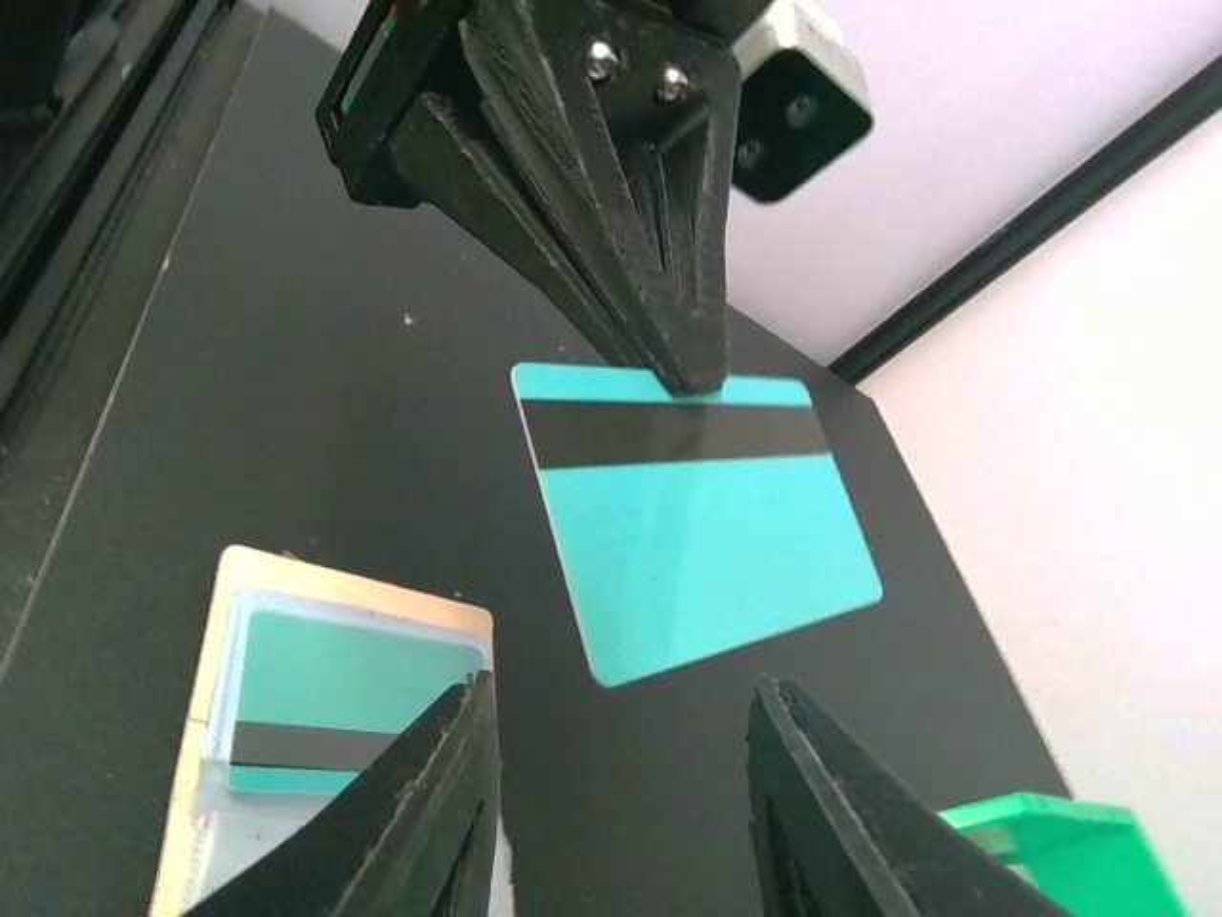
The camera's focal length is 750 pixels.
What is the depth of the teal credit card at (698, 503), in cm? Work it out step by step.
Real size ≈ 5.0 cm
Endpoints: (662, 386), (742, 647)
Size in the image = √((742 - 662)² + (647 - 386)²) = 273 px
Distance = focal length · real size / size in the image = 750 · 5.0 / 273 = 13.7 cm
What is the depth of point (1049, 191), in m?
0.757
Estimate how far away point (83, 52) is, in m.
0.329
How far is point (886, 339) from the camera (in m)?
0.858
